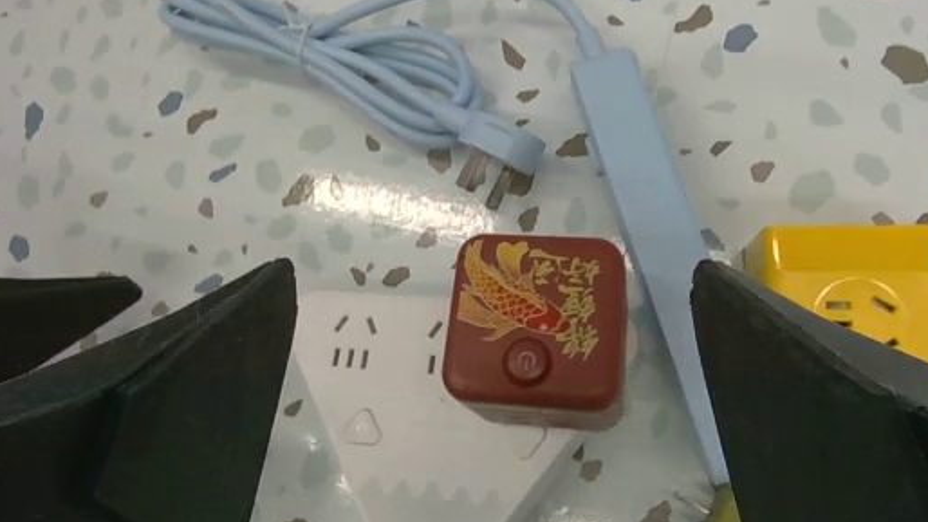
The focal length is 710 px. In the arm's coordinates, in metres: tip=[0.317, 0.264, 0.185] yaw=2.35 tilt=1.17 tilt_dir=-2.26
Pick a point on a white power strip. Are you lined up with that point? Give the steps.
White power strip: pixel (441, 479)
Spot straight below the gripper: (550, 318)
Gap right in the picture ≈ -0.051 m
Gap up in the picture ≈ -0.054 m
Picture right, in the arm's axes = (cos(yaw), sin(yaw)) = (cos(2.35), sin(2.35)) = (-0.703, 0.711)
Picture up, in the arm's axes = (-sin(yaw), cos(yaw)) = (-0.711, -0.703)
Move = gap right × picture right + gap up × picture up = -0.051 × (-0.703, 0.711) + (-0.054) × (-0.711, -0.703) = (0.074, 0.002) m
Goal = tip + move = (0.317, 0.264) + (0.074, 0.002) = (0.391, 0.266) m
Distance to move = √(0.074² + 0.002²) = 0.074 m
Lined up (within 0.02 m)? 0.074 ≥ 0.02, so no
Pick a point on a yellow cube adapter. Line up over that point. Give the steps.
Yellow cube adapter: pixel (874, 280)
Spot straight below the gripper: (550, 318)
Gap right in the picture ≈ 0.105 m
Gap up in the picture ≈ 0.013 m
Picture right, in the arm's axes = (cos(yaw), sin(yaw)) = (cos(2.35), sin(2.35)) = (-0.703, 0.711)
Picture up, in the arm's axes = (-sin(yaw), cos(yaw)) = (-0.711, -0.703)
Move = gap right × picture right + gap up × picture up = 0.105 × (-0.703, 0.711) + 0.013 × (-0.711, -0.703) = (-0.083, 0.066) m
Goal = tip + move = (0.317, 0.264) + (-0.083, 0.066) = (0.234, 0.330) m
Distance to move = √((-0.083)² + 0.066²) = 0.106 m
Lined up before the move (within 0.02 m)? 0.106 ≥ 0.02, so no
